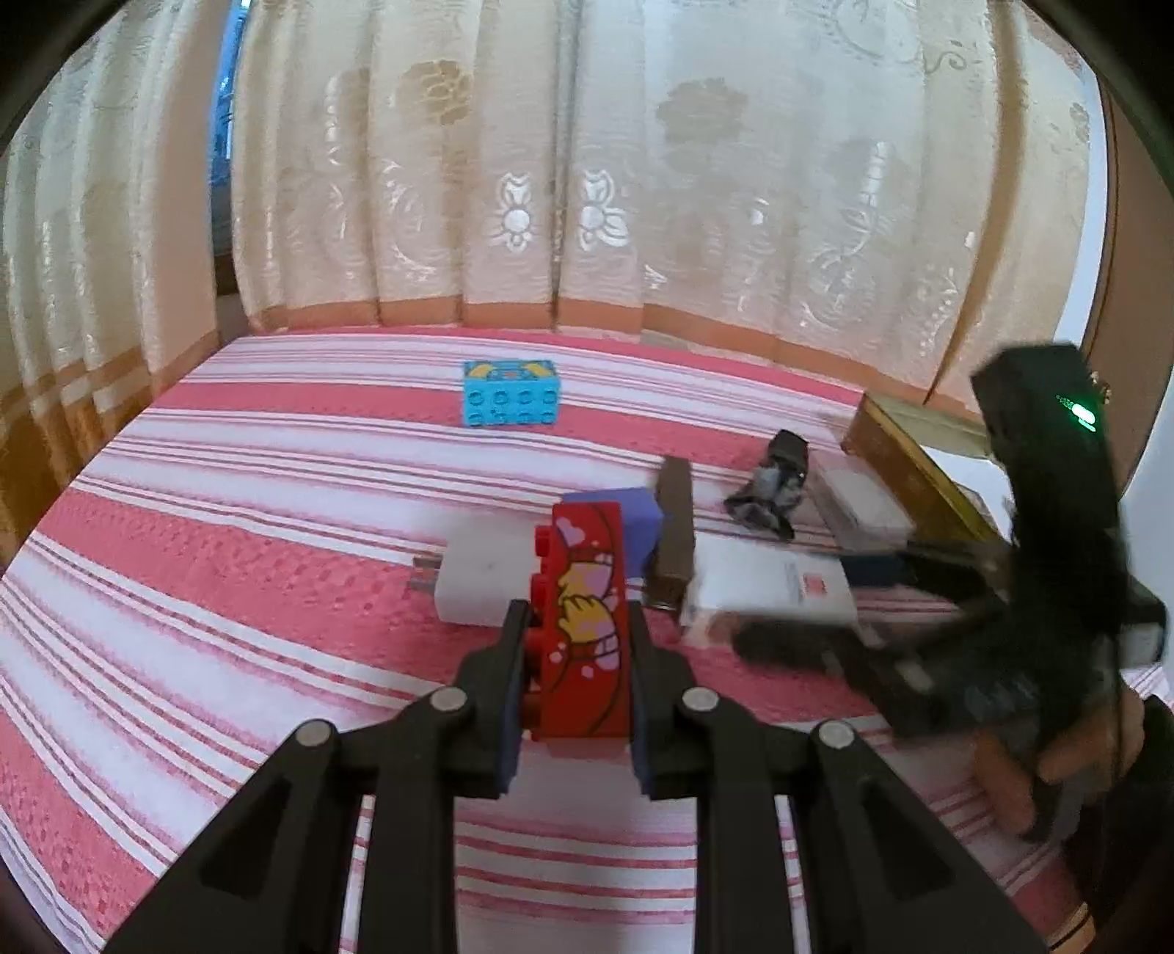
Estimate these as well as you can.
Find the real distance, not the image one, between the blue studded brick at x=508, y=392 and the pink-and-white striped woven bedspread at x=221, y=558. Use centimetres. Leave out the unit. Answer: 20.0
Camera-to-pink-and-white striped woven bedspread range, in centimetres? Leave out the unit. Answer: 17.5
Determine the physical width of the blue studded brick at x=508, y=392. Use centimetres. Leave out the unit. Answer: 6.3
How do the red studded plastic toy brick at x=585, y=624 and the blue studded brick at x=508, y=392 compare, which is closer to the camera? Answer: red studded plastic toy brick
